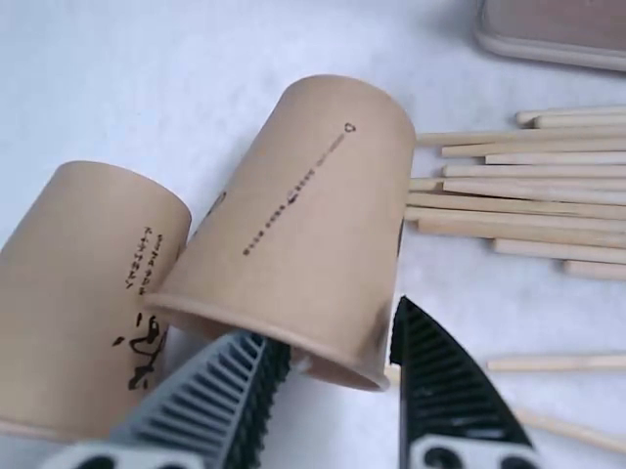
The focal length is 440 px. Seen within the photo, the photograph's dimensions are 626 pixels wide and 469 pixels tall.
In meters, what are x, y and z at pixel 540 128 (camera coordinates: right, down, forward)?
(0.085, -0.036, 0.160)

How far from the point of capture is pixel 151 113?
0.194 meters

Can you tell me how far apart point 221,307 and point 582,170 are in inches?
5.21

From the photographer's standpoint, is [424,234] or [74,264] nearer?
[74,264]

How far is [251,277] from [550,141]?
12.1 cm

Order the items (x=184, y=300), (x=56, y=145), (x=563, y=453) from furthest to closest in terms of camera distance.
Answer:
1. (x=56, y=145)
2. (x=563, y=453)
3. (x=184, y=300)

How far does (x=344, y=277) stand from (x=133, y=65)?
156 mm

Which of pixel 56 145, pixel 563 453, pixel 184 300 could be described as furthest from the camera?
pixel 56 145

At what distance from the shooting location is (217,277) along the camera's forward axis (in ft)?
0.330

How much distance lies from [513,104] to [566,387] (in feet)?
0.334

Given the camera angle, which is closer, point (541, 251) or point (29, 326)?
point (29, 326)

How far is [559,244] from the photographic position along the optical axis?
15.0cm

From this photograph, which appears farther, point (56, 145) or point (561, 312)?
point (56, 145)

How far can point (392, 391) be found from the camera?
150 mm

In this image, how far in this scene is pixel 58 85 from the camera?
0.677 ft

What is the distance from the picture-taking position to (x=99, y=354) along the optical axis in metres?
0.118

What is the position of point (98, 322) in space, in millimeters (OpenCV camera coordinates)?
(-55, 25, 120)

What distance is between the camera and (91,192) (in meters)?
0.132

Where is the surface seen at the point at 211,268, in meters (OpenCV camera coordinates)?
(-0.021, 0.009, 0.102)

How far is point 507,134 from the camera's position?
0.521 feet

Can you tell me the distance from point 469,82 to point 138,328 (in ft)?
0.489

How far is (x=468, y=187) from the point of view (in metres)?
0.156
